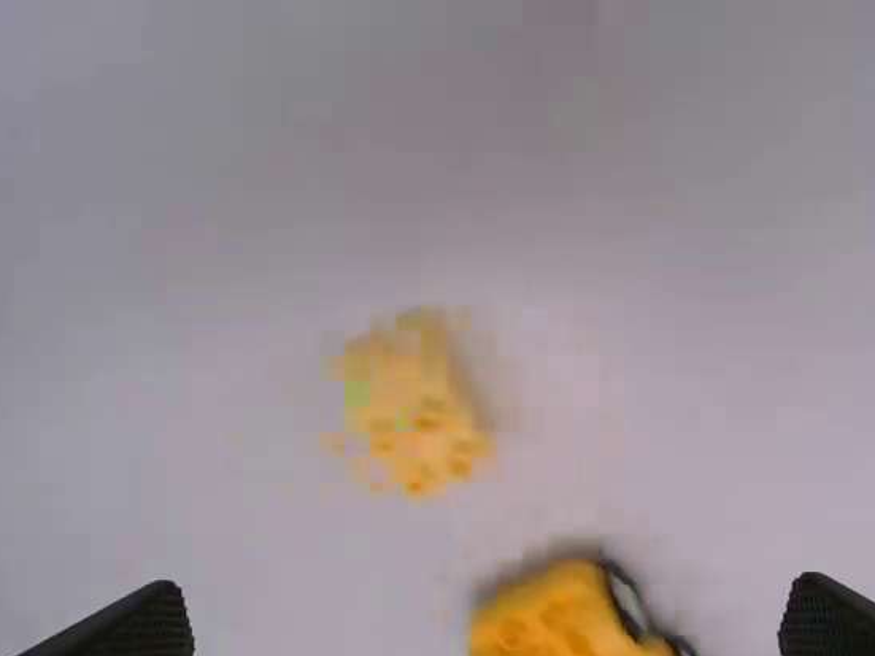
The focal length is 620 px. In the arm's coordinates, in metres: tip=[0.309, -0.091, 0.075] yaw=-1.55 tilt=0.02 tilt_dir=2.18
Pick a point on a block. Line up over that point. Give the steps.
Block: pixel (416, 405)
Where the gripper would land: (492, 342)
Offset right in the image ≈ -0.022 m
Offset up in the image ≈ -0.013 m
Image right, in the arm's axes = (cos(yaw), sin(yaw)) = (cos(-1.55), sin(-1.55)) = (0.021, -1.000)
Image up, in the arm's axes = (-sin(yaw), cos(yaw)) = (1.000, 0.021)
Move = offset right · image right + offset up · image up = -0.022 · (0.021, -1.000) + (-0.013) · (1.000, 0.021) = (-0.013, 0.022) m
Target = tip + move = (0.309, -0.091) + (-0.013, 0.022) = (0.296, -0.069) m
Distance to move = √((-0.013)² + 0.022²) = 0.026 m
Lined up before the move (within 0.02 m)? 0.026 ≥ 0.02, so no
